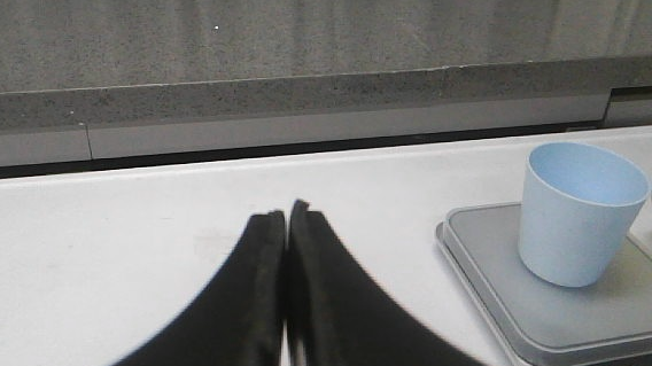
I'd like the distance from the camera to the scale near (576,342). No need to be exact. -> approximately 14 inches
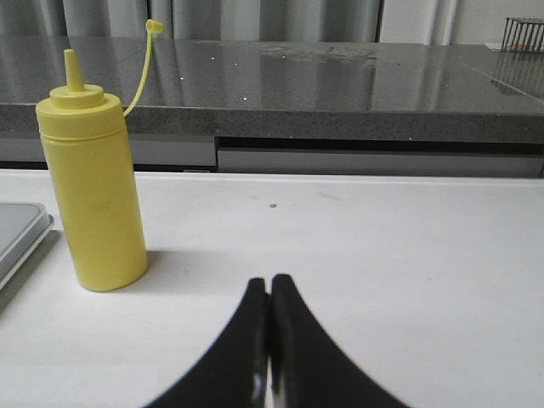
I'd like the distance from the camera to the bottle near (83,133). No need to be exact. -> approximately 12 inches
